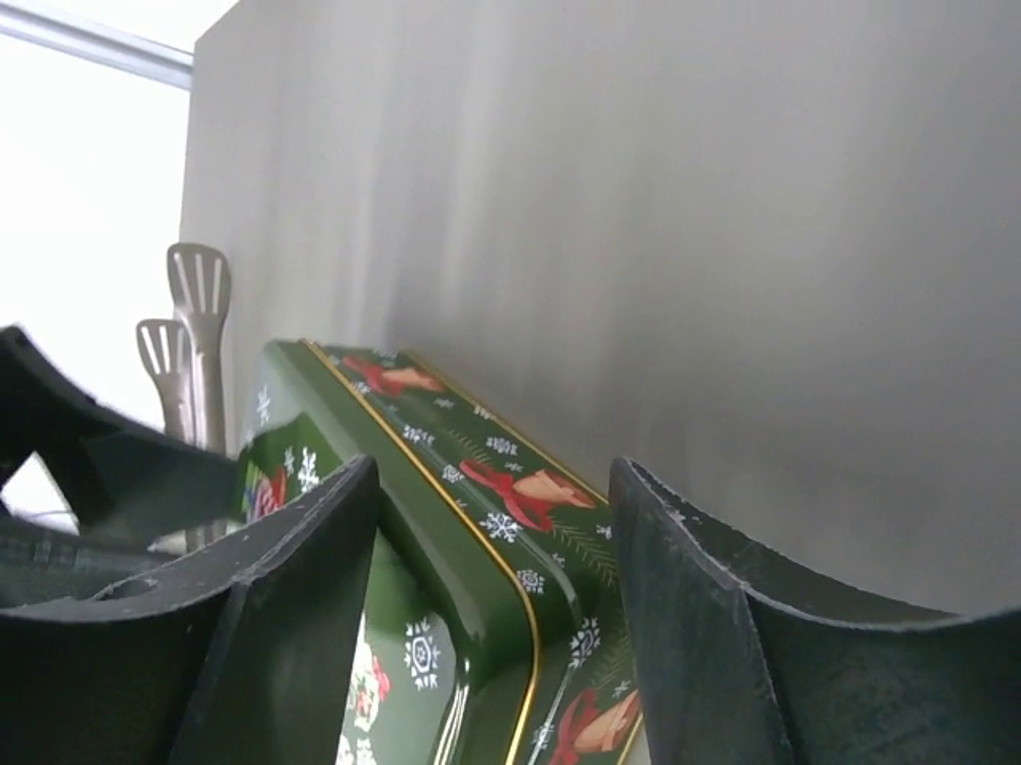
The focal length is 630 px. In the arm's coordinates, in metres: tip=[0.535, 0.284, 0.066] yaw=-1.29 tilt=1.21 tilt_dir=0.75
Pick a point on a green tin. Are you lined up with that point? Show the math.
Green tin: pixel (495, 657)
Going straight down, the gripper lands at: (550, 471)
Gap right in the picture ≈ 0.027 m, after correcting for the viewing angle (in raw pixels, the point is left of the landing spot)
Gap up in the picture ≈ -0.032 m
Picture right, in the arm's axes = (cos(yaw), sin(yaw)) = (cos(-1.29), sin(-1.29)) = (0.277, -0.961)
Picture up, in the arm's axes = (-sin(yaw), cos(yaw)) = (0.961, 0.277)
Move = gap right * picture right + gap up * picture up = 0.027 * (0.277, -0.961) + (-0.032) * (0.961, 0.277) = (-0.023, -0.035) m
Target = tip + move = (0.535, 0.284) + (-0.023, -0.035) = (0.512, 0.249) m
Distance to move = sqrt((-0.023)^2 + (-0.035)^2) = 0.042 m
Lined up (within 0.02 m)? 0.042 >= 0.02, so no
